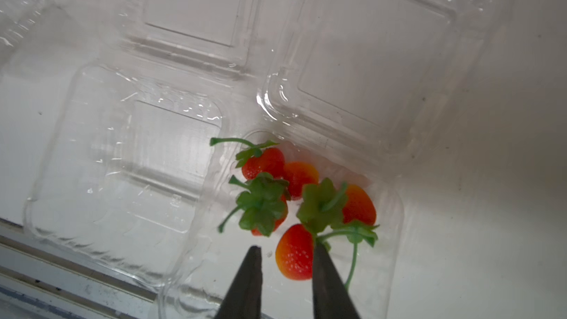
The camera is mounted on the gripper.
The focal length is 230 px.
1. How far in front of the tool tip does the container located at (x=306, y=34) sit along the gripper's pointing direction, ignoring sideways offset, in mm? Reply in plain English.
Measured along the approach axis, the fingertips are short of the container located at (x=306, y=34) by 94 mm.
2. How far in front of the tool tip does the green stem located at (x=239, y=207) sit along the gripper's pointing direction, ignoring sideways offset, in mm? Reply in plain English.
Measured along the approach axis, the fingertips are short of the green stem located at (x=239, y=207) by 40 mm.
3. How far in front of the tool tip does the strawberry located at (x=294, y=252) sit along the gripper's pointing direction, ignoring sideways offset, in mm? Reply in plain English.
Measured along the approach axis, the fingertips are short of the strawberry located at (x=294, y=252) by 26 mm.
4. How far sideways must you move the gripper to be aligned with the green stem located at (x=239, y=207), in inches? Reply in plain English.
Measured left/right from the fingertips, the green stem located at (x=239, y=207) sits 0.9 in left.
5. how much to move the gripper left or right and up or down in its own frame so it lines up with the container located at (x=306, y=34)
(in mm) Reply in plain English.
In the tool frame, pointing the fingers straight at the container located at (x=306, y=34) calls for a shift of 16 mm right and 71 mm up.
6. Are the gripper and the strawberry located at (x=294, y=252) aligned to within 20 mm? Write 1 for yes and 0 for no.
0
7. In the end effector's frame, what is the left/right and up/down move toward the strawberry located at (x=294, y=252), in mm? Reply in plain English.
Aligning the claw with the strawberry located at (x=294, y=252) in the gripper's frame takes 8 mm right and 30 mm down.
